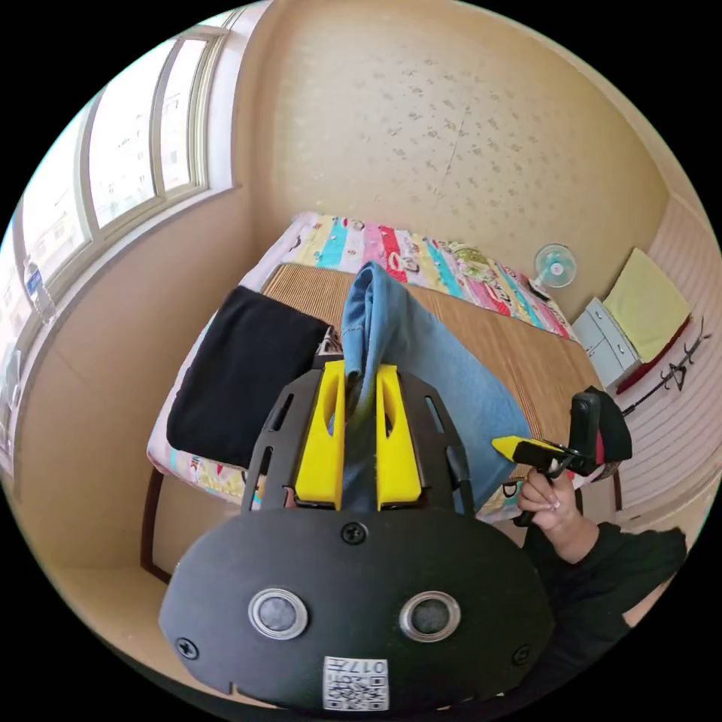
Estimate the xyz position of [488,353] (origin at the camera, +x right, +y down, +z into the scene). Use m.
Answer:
(0.564, -0.064, 0.861)

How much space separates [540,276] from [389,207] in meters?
1.431

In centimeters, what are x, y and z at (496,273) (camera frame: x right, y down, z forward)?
(108.2, -76.9, 142.5)

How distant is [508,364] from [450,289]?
0.522m

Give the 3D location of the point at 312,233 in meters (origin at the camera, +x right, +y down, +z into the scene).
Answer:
(-0.328, -0.860, 1.176)

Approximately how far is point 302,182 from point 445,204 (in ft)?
3.659

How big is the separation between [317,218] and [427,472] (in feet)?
5.810

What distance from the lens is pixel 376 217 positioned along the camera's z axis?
1434 millimetres

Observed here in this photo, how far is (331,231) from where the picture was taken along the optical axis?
1241 mm

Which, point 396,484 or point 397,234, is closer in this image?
point 396,484

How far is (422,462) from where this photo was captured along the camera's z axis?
0.071m

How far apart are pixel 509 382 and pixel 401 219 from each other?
4.694ft

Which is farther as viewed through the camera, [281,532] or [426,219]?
[426,219]

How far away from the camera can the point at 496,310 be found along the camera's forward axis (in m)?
1.096

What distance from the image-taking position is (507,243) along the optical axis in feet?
4.633

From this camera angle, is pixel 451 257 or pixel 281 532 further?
pixel 451 257

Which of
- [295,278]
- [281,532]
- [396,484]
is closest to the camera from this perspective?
[281,532]

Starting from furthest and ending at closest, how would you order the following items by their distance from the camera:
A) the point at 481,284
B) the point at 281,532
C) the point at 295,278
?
1. the point at 481,284
2. the point at 295,278
3. the point at 281,532

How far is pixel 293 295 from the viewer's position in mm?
807

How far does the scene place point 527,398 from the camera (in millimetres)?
762

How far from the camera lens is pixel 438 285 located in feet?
3.587

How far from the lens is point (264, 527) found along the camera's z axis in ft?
0.147

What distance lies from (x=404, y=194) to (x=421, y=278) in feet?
2.737
